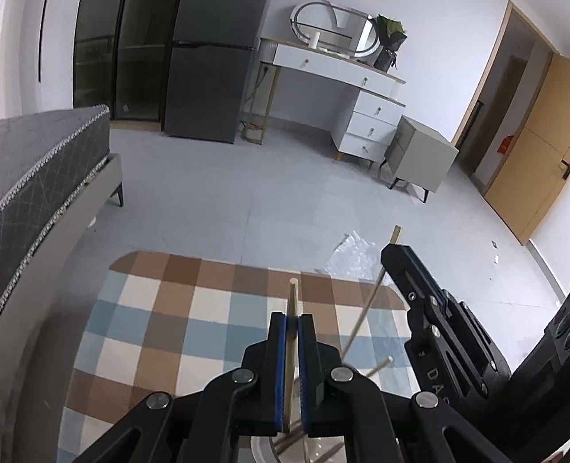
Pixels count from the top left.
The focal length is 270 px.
depth from camera for point x=246, y=199
(in feet)

About 4.2 feet.

Guess how far point x=378, y=184 is from the lens. (in feet)

About 5.9 feet.

How far is point x=378, y=184 away from point x=403, y=219 in feet?

About 1.2 feet.

Depth comparison between point x=256, y=179 and point x=254, y=106: which is farther?

Point x=254, y=106.

Measure point x=246, y=199 to point x=254, y=106, straight line. (in feet)

About 3.4 feet.

Is the gap between the camera and point x=403, y=219 smaller than 2 feet? Return a boolean.

False

how far is it point x=428, y=213 to point x=256, y=179
(in feet)

About 3.8 feet.

Does the gap between the lens and point x=168, y=111 exceed 10 feet? Return a boolean.

False

